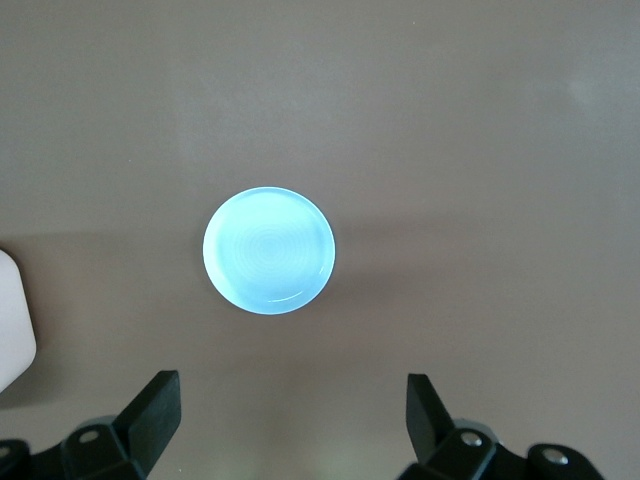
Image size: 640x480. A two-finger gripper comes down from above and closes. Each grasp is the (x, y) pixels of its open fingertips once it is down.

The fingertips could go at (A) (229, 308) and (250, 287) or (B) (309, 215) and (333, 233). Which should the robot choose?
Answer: A

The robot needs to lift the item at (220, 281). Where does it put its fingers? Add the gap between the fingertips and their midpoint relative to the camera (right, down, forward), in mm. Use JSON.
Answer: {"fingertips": [[218, 303], [248, 284]], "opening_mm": 53, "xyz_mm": [-131, 77, 569]}

